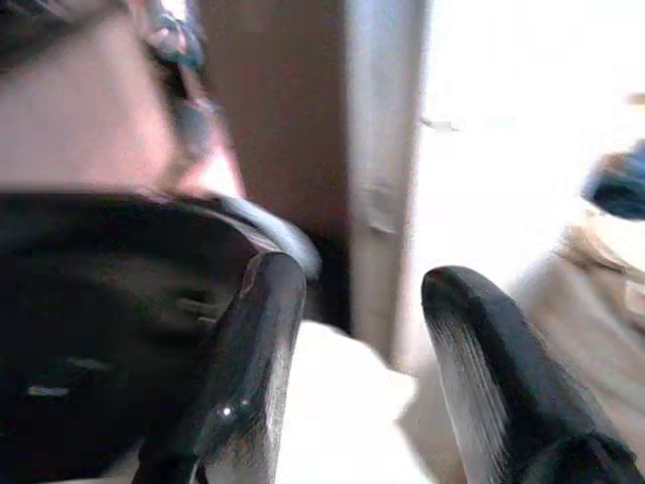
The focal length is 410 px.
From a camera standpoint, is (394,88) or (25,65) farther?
(25,65)

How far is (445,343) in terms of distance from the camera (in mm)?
84

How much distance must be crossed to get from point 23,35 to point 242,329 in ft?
3.493

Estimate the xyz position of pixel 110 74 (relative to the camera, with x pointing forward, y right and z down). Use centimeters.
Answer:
(88.1, -46.3, -35.8)

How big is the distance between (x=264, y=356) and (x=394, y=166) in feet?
1.117

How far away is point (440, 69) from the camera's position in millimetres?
285

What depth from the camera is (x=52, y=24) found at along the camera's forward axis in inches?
34.28

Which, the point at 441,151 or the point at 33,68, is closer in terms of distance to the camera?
the point at 441,151

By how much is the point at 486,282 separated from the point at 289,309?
0.040 metres

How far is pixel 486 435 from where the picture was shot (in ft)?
0.212

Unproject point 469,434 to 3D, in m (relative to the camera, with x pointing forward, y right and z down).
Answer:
(0.070, 0.024, 0.033)

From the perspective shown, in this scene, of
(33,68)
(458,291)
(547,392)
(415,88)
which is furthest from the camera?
(33,68)

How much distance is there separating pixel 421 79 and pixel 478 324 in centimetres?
27.5

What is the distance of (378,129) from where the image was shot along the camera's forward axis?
0.377m

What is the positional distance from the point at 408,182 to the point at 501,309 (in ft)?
1.034

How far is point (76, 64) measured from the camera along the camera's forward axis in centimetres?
83.6

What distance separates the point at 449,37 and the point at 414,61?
1.68 inches

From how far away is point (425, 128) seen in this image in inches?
12.98

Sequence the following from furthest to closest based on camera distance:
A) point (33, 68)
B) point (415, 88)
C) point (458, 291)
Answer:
point (33, 68)
point (415, 88)
point (458, 291)

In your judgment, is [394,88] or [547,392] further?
[394,88]

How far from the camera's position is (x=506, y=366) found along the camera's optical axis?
64mm

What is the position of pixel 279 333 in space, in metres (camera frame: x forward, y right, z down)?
(0.070, -0.008, 0.016)

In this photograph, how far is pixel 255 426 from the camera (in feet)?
0.197
